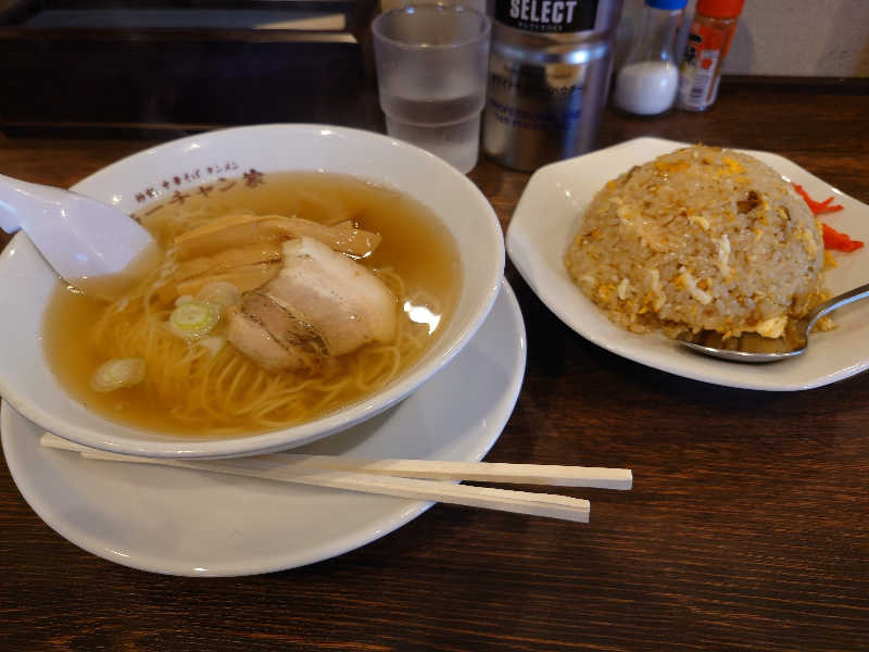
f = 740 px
The depth of the wooden chopstick at (393, 485) is 24.4 cm.
Looking through the camera, the ramen soup broth is about 29.3 cm away.
Of the drinking glass and the chopped green onion at (117, 374), the one nearer the lens is the chopped green onion.
The range from the camera to the fried rice is 32.8 cm.
The z-distance from the camera to the surface at (61, 63) is 44.3 cm.
Relative to the camera, the surface at (197, 73) sits at a depth of 44.4 cm.
From where the picture was taken, the surface at (1, 518) is about 26.8 cm away.
The camera is separated from the surface at (329, 325) by 29.1 cm.
